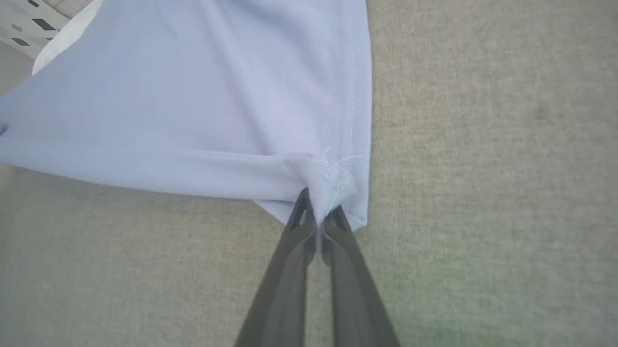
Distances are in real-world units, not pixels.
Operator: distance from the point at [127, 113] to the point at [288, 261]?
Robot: 20.6 centimetres
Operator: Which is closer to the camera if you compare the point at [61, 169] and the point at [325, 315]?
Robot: the point at [325, 315]
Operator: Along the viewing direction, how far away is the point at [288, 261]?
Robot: 6.9 centimetres
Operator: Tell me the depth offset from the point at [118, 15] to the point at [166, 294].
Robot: -10.6 centimetres
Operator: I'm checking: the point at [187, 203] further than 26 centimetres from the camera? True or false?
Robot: false
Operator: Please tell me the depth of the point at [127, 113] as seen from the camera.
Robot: 19.4 centimetres
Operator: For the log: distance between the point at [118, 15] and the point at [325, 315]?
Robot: 34.9 centimetres
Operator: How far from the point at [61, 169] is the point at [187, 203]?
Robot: 14.5 centimetres
